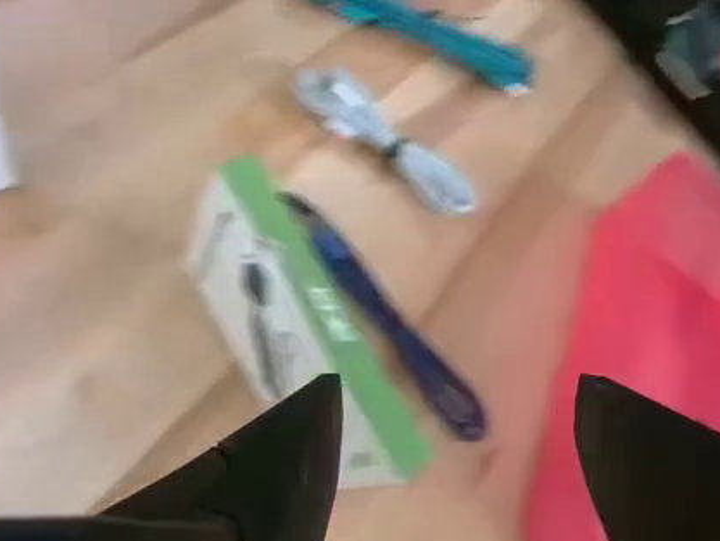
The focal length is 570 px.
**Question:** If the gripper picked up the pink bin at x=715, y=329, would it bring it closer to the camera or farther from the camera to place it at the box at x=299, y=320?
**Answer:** closer

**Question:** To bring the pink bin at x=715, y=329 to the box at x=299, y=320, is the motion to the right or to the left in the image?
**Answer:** left

